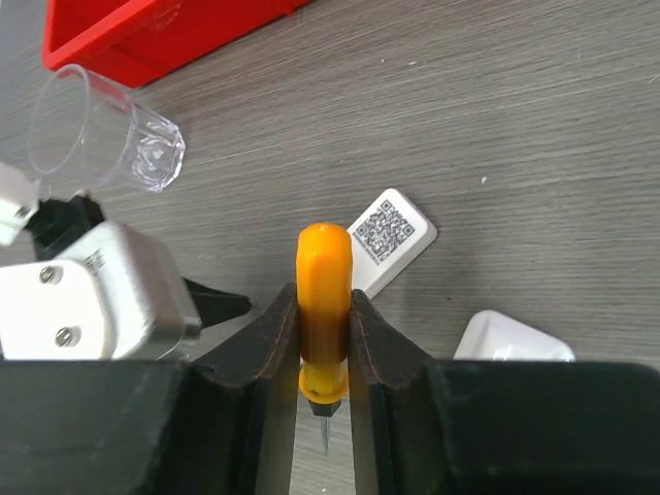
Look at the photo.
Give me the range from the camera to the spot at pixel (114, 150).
11.8 inches.

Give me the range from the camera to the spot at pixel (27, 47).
21.8 inches.

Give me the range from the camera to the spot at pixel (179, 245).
13.2 inches.

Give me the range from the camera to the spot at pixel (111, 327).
4.0 inches.

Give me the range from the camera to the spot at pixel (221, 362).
3.1 inches.

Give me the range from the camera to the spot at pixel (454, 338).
8.5 inches.

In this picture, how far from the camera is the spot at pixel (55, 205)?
4.7 inches.

